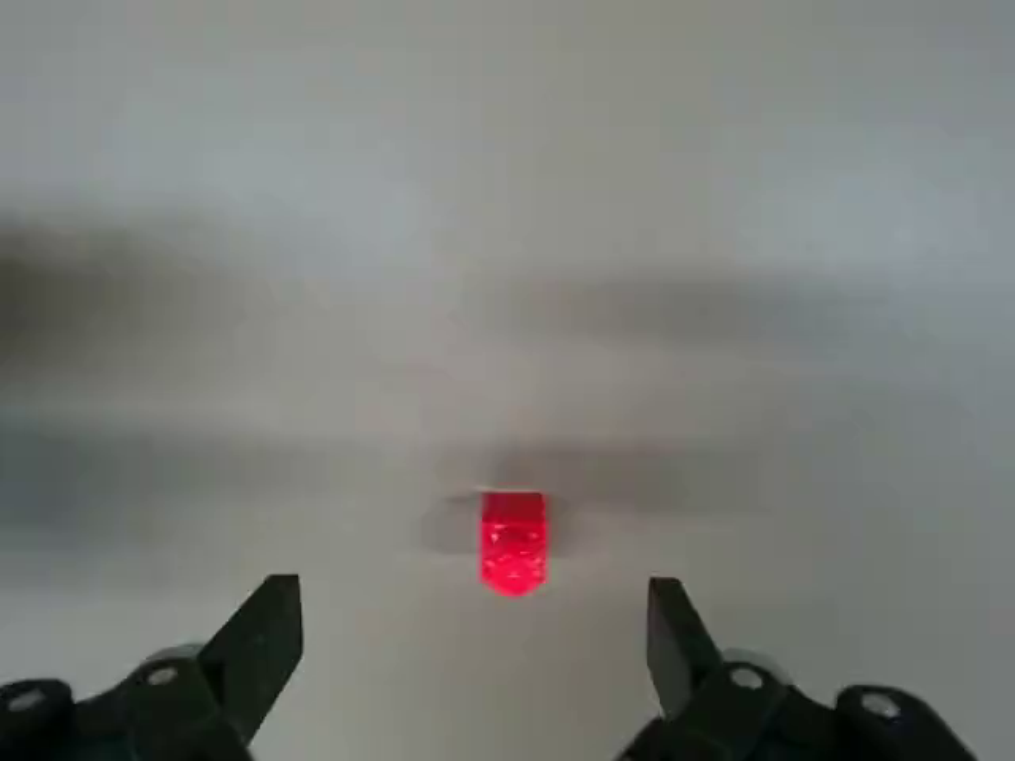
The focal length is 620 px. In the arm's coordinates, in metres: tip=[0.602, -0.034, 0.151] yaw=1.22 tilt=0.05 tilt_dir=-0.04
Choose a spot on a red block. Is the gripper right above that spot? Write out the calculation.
Red block: at (513, 523)
Going straight down, the gripper lands at: (494, 441)
Offset right in the picture ≈ 0.009 m
Offset up in the picture ≈ -0.032 m
Picture right, in the arm's axes = (cos(yaw), sin(yaw)) = (cos(1.22), sin(1.22)) = (0.344, 0.939)
Picture up, in the arm's axes = (-sin(yaw), cos(yaw)) = (-0.939, 0.344)
Move = offset right × picture right + offset up × picture up = 0.009 × (0.344, 0.939) + (-0.032) × (-0.939, 0.344) = (0.033, -0.003) m
Target = tip + move = (0.602, -0.034) + (0.033, -0.003) = (0.635, -0.037) m
Distance to move = √(0.033² + (-0.003)²) = 0.033 m
Lined up (within 0.02 m)? 0.033 ≥ 0.02, so no
